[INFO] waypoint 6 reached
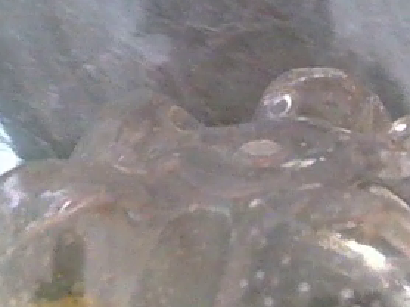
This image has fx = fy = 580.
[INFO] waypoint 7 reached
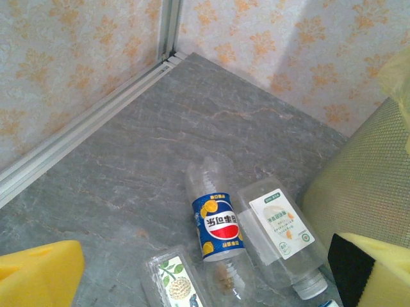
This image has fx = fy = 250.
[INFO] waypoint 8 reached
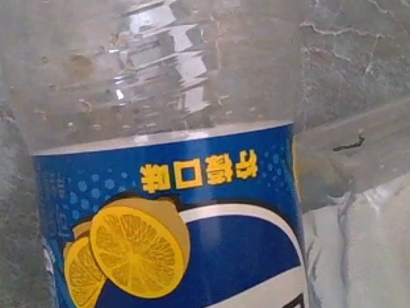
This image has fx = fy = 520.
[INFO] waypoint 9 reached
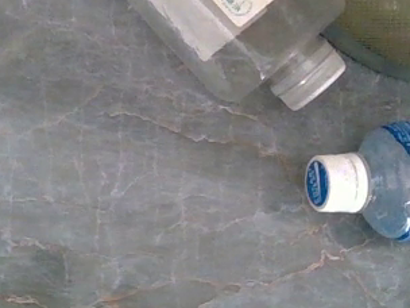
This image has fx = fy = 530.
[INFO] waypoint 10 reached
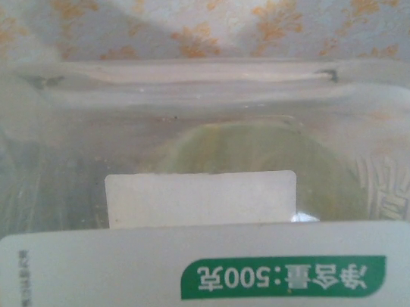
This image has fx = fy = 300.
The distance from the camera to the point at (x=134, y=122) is 9 inches.
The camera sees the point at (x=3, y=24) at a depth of 13 inches.
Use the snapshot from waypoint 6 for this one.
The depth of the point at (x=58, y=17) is 3 inches.
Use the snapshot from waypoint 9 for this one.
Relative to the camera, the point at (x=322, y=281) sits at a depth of 12 inches.
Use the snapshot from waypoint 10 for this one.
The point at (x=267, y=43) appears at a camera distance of 14 inches.
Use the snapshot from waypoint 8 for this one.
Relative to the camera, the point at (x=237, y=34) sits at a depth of 6 inches.
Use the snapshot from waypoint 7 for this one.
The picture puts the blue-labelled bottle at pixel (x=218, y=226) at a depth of 13 inches.
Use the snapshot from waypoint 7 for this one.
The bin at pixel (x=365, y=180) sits 11 inches from the camera.
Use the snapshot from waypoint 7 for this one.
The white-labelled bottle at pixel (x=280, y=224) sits 14 inches from the camera.
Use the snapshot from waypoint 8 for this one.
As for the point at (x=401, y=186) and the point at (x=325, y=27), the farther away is the point at (x=325, y=27).
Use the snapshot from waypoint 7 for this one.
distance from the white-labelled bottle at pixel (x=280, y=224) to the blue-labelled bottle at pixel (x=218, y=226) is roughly 4 inches
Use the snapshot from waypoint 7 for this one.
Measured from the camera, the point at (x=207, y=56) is 24 inches away.
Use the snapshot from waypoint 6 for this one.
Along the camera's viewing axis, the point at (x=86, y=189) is 3 inches out.
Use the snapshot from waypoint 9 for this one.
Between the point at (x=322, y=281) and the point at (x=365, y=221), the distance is 2 inches.
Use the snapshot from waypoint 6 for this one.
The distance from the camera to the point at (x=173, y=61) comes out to 4 inches.
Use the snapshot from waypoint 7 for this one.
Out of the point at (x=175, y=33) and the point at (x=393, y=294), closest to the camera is the point at (x=393, y=294).
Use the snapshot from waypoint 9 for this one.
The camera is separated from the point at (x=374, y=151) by 11 inches.
